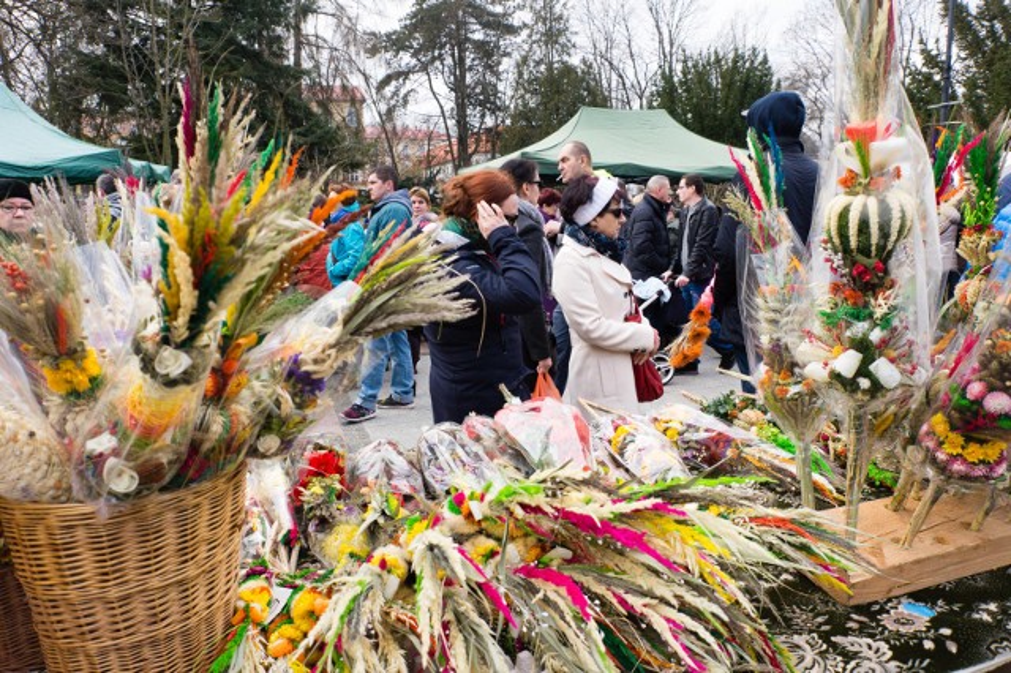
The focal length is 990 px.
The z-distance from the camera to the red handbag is 4.08 metres.
